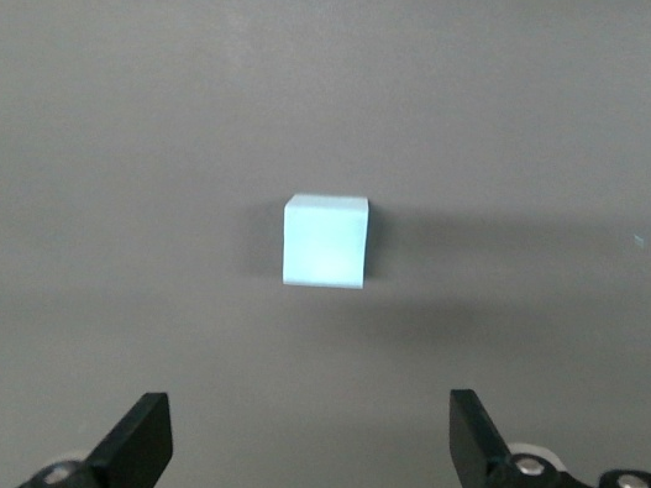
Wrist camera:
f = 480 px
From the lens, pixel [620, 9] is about 35.0 cm away.
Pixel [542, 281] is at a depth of 41.0 cm.
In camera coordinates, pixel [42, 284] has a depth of 44.9 cm.
